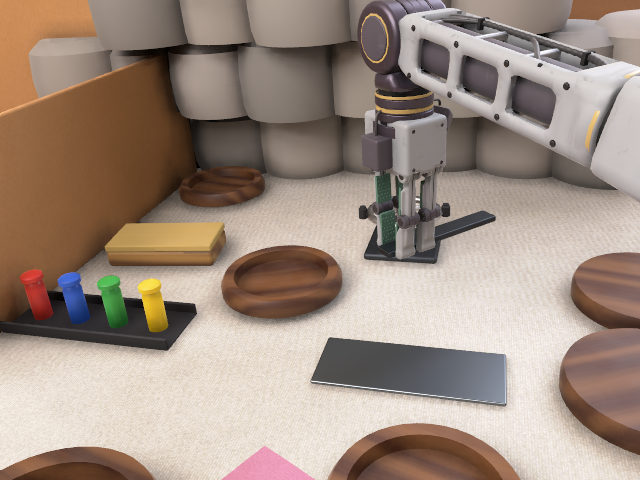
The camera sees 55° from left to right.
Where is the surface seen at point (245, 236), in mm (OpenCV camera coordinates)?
(-133, -6, 1088)

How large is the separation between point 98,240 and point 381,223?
567mm

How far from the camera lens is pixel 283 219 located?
1.143m

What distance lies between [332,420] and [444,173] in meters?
0.769

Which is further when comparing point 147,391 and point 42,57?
point 42,57

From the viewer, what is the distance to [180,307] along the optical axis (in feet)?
2.836

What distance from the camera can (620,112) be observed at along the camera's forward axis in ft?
1.331

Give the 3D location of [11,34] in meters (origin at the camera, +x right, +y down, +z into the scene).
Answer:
(-0.689, -0.459, 1.363)

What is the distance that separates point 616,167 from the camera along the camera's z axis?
0.409 m

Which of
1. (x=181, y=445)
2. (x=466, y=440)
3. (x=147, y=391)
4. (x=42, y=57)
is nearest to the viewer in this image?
(x=466, y=440)

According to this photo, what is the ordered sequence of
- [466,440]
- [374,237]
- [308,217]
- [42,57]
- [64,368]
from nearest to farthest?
1. [466,440]
2. [64,368]
3. [374,237]
4. [308,217]
5. [42,57]

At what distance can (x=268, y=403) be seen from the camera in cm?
68.8

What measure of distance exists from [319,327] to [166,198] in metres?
0.603

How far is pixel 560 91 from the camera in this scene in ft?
1.467

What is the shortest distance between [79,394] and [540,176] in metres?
0.944

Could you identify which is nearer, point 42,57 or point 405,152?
point 405,152

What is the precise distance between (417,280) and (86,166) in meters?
0.576

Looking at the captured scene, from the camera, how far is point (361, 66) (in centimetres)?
111.1

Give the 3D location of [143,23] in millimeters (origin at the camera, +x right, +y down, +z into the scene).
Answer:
(-320, -392, 1105)

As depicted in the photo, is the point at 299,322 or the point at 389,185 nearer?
the point at 389,185

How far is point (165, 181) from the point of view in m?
1.271

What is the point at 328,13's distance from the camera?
1.001m

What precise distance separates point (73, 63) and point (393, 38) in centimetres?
89.3
